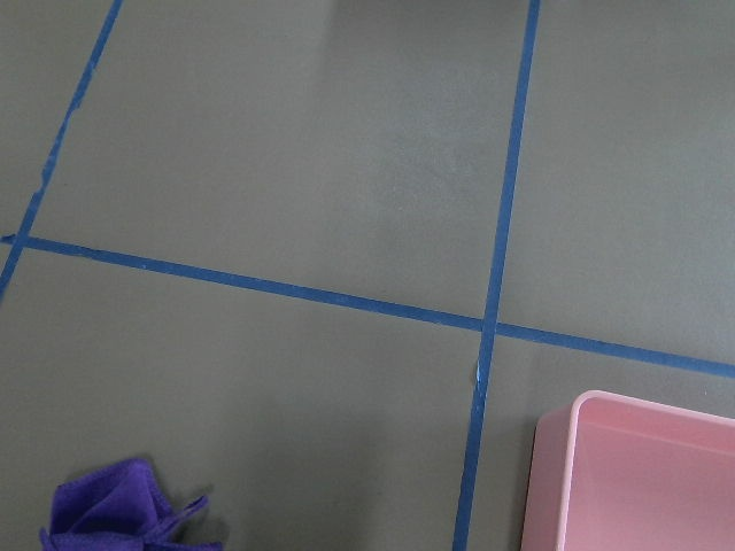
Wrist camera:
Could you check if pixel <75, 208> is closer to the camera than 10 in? no
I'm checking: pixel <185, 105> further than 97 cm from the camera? no
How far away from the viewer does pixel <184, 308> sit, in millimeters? 437 mm
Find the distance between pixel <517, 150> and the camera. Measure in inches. 18.6 in
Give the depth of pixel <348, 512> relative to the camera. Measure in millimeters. 393 mm
